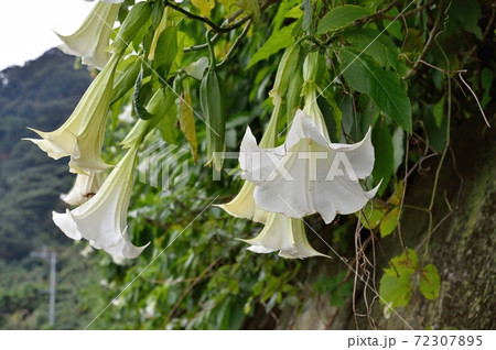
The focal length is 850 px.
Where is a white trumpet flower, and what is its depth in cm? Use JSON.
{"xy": [308, 172], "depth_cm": 110.3}
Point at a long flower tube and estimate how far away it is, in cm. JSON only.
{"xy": [84, 127], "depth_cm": 117.2}
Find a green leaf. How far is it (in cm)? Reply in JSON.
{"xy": [377, 86], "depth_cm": 123.7}
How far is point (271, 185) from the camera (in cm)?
106.9
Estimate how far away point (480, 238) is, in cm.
185.3
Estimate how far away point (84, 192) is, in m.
1.28
